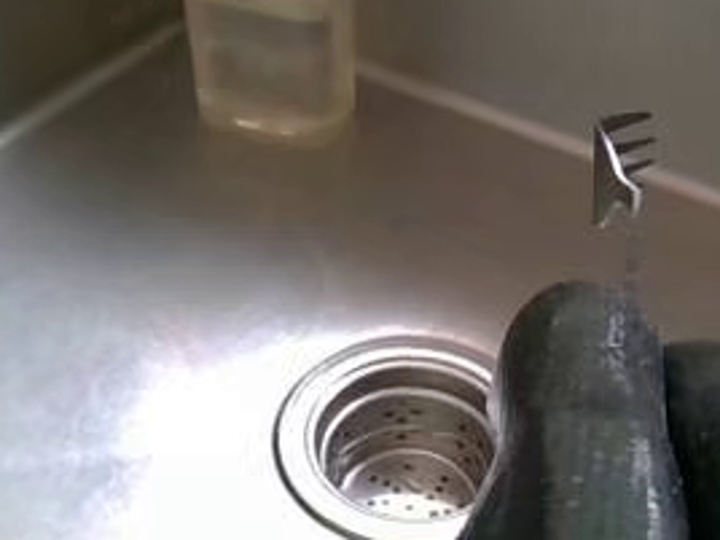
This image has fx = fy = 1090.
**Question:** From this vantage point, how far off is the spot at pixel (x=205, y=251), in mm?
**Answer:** I'd estimate 492 mm.

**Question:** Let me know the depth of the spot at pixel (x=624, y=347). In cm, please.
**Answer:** 8.0 cm.

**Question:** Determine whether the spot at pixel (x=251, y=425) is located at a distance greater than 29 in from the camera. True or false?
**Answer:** False

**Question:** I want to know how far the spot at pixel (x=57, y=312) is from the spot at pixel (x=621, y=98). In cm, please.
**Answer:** Straight line: 26.6 cm.

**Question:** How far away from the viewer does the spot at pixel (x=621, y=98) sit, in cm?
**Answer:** I'd estimate 50.2 cm.

